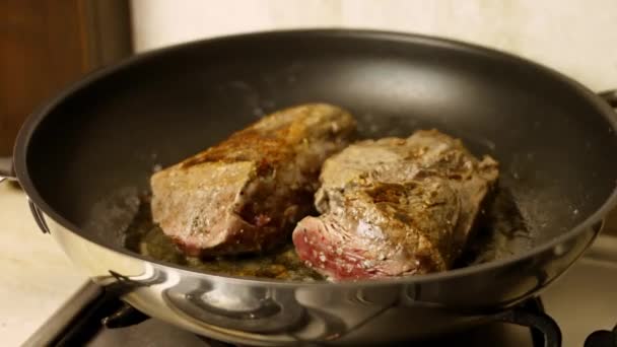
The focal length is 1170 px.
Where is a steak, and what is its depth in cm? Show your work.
Location: (250, 183)
Endpoints: (166, 233), (351, 118)
Size in the image = sqrt((351 - 166)**2 + (233 - 118)**2) = 218 px
Real size ~ 10.5 cm
Depth = focal length * real size / size in the image = 1170 * 10.5 / 218 = 56.4 cm
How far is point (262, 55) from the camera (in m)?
0.670
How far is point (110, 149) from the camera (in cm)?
61.3
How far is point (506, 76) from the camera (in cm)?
63.0
